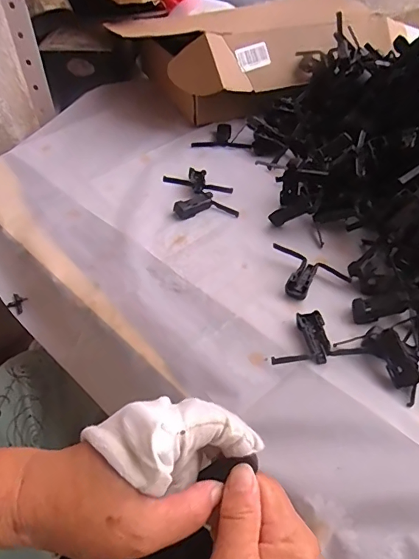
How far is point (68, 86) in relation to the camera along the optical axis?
762 millimetres

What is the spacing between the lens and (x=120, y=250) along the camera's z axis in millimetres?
471

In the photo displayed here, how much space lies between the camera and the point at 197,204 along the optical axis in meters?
0.523

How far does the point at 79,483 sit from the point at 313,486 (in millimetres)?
157

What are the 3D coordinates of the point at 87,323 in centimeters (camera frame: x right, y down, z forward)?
(-11.8, 4.2, 42.9)

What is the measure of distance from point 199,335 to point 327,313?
12.0cm

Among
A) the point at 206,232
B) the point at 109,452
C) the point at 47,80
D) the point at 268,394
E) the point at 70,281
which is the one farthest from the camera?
the point at 47,80

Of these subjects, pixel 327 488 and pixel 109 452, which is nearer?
pixel 109 452

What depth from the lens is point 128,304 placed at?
0.414 metres

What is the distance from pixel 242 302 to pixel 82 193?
257mm

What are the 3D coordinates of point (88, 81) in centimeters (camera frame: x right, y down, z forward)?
(-21.4, -34.8, 78.4)

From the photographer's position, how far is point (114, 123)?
67.4cm

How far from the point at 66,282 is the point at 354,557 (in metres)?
0.337

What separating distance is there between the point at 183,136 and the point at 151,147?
5.1 centimetres

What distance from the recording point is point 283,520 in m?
0.244

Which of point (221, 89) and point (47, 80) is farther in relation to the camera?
point (47, 80)

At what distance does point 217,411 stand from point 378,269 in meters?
0.245

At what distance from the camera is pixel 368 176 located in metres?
0.482

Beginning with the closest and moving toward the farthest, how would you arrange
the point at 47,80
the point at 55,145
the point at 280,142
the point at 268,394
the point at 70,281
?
the point at 268,394, the point at 70,281, the point at 280,142, the point at 55,145, the point at 47,80

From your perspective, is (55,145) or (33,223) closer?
(33,223)

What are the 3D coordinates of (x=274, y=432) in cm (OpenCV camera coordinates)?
(4.8, 11.2, 32.7)

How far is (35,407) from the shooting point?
0.485 meters

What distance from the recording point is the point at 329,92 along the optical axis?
602 mm
